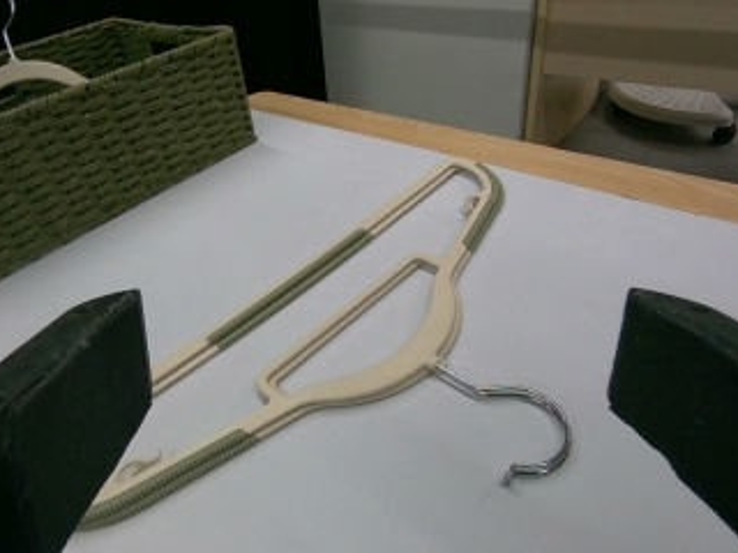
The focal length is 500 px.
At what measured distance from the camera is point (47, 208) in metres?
0.408

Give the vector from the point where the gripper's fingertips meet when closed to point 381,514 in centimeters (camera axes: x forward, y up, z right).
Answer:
(11.7, -10.3, 0.5)

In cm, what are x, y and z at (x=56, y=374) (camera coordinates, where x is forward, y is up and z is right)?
(6.1, -1.3, -4.0)

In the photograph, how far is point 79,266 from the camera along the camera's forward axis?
0.403 m

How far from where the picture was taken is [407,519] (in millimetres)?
227

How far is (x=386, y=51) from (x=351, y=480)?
1636 millimetres

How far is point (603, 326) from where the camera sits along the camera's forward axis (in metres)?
0.307

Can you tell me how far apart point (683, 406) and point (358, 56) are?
1.815m

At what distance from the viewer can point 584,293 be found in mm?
328

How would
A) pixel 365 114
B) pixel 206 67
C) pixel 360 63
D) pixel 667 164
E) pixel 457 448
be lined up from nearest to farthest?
pixel 457 448 < pixel 206 67 < pixel 365 114 < pixel 667 164 < pixel 360 63

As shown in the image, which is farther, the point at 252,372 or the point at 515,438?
the point at 252,372

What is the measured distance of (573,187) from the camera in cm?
42.4

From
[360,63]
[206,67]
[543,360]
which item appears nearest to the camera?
[543,360]

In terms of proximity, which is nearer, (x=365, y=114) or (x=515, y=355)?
(x=515, y=355)

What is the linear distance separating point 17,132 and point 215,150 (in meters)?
0.190

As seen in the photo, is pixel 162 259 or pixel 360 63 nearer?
pixel 162 259

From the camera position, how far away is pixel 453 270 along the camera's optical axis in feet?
1.159

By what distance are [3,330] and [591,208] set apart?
17.81 inches

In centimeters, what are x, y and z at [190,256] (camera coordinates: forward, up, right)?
(40.0, 1.6, -14.6)

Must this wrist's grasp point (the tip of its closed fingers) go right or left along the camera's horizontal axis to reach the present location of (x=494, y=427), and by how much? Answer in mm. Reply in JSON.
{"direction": "right", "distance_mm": 63}

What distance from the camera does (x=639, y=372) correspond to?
0.088 metres

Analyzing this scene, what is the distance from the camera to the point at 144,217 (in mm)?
456

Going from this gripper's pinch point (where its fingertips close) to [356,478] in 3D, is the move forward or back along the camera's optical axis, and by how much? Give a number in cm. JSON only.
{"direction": "forward", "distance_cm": 13.1}

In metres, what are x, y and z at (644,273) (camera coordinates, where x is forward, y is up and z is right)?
(0.338, 0.002, 0.178)

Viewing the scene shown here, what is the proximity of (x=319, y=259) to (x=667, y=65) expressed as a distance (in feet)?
4.167

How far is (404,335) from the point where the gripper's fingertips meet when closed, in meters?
0.206

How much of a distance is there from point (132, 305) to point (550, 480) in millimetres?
217
